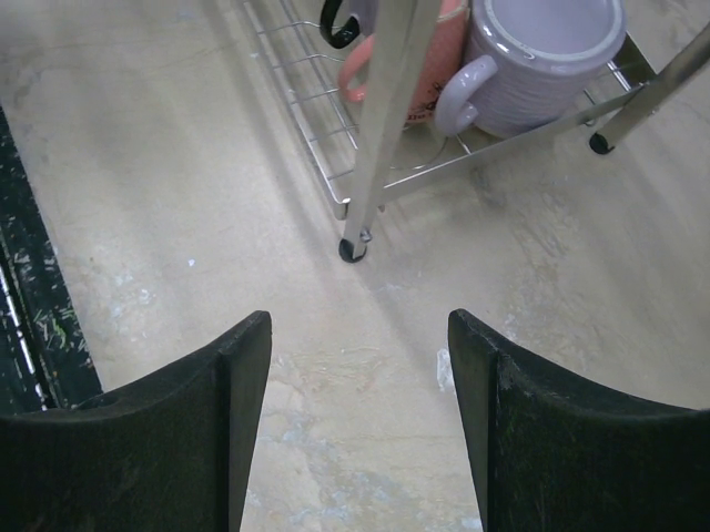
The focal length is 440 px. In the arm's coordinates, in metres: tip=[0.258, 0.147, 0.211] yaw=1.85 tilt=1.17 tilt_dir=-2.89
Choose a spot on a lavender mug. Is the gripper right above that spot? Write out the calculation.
Lavender mug: at (544, 61)
Spot straight below the gripper: (347, 363)
Gap right in the image ≈ 0.119 m
Gap up in the image ≈ 0.175 m
Image right, in the arm's axes = (cos(yaw), sin(yaw)) = (cos(1.85), sin(1.85)) = (-0.276, 0.961)
Image up, in the arm's axes = (-sin(yaw), cos(yaw)) = (-0.961, -0.276)
Move = gap right × image right + gap up × image up = 0.119 × (-0.276, 0.961) + 0.175 × (-0.961, -0.276) = (-0.201, 0.066) m
Goal = tip + move = (0.258, 0.147) + (-0.201, 0.066) = (0.057, 0.213) m
Length of the move = √((-0.201)² + 0.066²) = 0.212 m
Lined up (within 0.02 m)? 0.212 ≥ 0.02, so no
